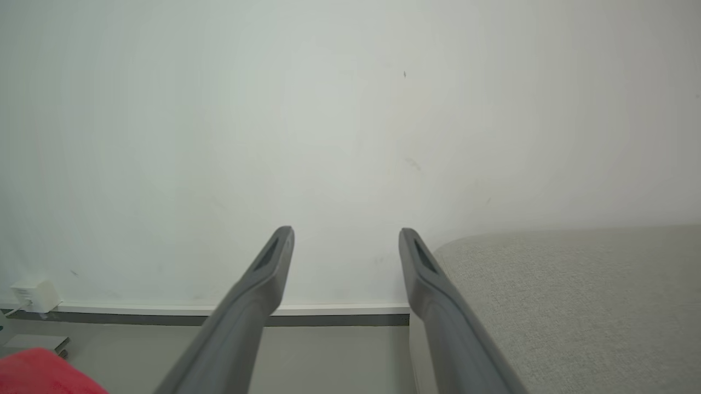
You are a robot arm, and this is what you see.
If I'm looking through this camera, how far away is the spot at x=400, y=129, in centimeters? 51.0cm
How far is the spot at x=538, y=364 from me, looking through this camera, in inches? 9.4in
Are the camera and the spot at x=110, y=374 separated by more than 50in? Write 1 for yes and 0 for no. 0
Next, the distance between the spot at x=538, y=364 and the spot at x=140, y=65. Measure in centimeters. 74.5cm
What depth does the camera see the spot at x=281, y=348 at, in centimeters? 67.4cm
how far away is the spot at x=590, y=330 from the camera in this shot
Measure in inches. 9.7in
